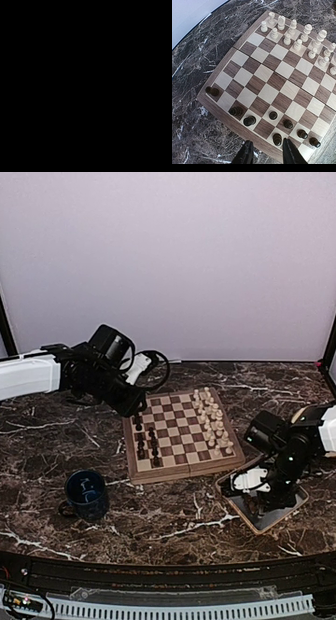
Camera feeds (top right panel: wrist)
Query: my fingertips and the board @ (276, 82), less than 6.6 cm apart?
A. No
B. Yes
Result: A.
